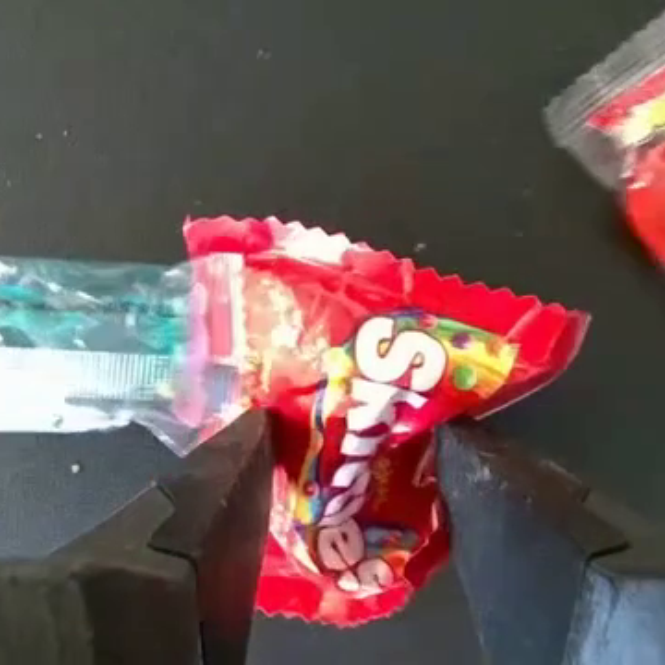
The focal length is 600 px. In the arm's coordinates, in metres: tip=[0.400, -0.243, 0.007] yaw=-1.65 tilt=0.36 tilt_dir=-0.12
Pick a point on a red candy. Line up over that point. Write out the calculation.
Red candy: pixel (366, 444)
Going straight down, the gripper lands at: (360, 441)
Offset right in the image ≈ 0.000 m
Offset up in the image ≈ 0.002 m
Image right, in the arm's axes = (cos(yaw), sin(yaw)) = (cos(-1.65), sin(-1.65)) = (-0.079, -0.997)
Image up, in the arm's axes = (-sin(yaw), cos(yaw)) = (0.997, -0.079)
Move = offset right × image right + offset up × image up = 0.000 × (-0.079, -0.997) + 0.002 × (0.997, -0.079) = (0.002, 0.000) m
New position = tip + move = (0.400, -0.243) + (0.002, 0.000) = (0.402, -0.243) m
Length of the move = √(0.002² + 0.000²) = 0.002 m
Lined up to begin with (within 0.02 m)? 0.002 < 0.02, so yes
